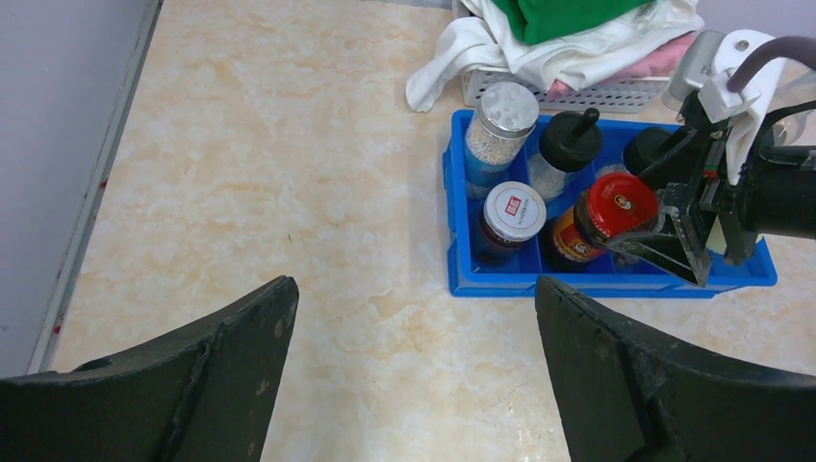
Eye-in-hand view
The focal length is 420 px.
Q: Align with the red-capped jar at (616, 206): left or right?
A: Right.
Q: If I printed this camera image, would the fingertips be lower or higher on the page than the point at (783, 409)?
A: Higher.
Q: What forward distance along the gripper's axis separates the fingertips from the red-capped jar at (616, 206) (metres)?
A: 0.174 m.
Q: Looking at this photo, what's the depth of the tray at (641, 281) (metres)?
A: 0.418 m.
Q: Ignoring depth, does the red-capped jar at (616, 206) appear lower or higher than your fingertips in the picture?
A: Higher.
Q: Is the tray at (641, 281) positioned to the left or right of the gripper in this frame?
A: Right.
